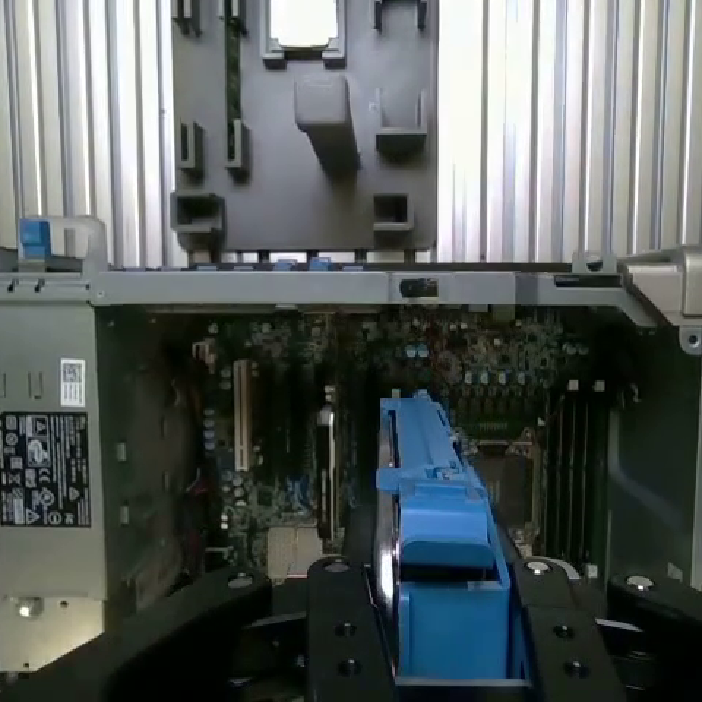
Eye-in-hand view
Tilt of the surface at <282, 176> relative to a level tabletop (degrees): 1 degree
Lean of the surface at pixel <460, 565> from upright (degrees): 79 degrees
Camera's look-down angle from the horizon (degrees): 85 degrees
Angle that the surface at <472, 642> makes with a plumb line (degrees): 80 degrees
